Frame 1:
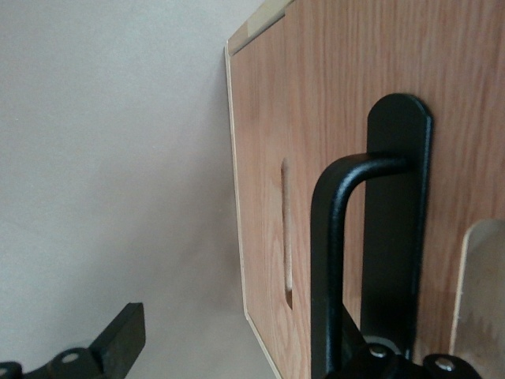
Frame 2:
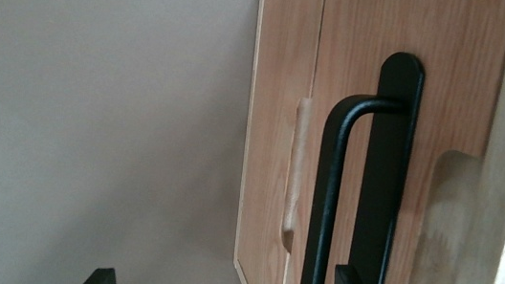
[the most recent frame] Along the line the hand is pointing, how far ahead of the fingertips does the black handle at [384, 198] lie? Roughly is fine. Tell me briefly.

About 14 millimetres, forward only.

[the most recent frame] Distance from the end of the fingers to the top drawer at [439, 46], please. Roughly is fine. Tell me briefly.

128 millimetres.

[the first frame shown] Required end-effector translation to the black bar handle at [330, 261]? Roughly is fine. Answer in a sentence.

37 millimetres right, 40 millimetres up and 57 millimetres back to get there.

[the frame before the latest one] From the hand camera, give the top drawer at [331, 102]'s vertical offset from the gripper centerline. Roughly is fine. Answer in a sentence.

I'd say 99 millimetres up.

